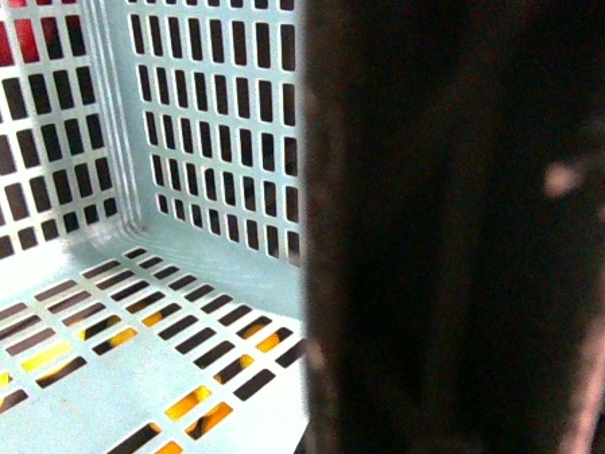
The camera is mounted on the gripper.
nearest to cam (the spot at (146, 446)|the spot at (119, 286)): spot at (146, 446)
depth to the spot at (259, 142) (centimeters): 28.5
range to the spot at (512, 31) (centimeters): 8.1
the spot at (42, 237) range from camera (centimeters): 32.3
depth order the spot at (123, 218) vs the spot at (97, 23) - farther: spot at (123, 218)
straight-line distance the spot at (259, 142) to the spot at (123, 218) (centimeters): 12.2
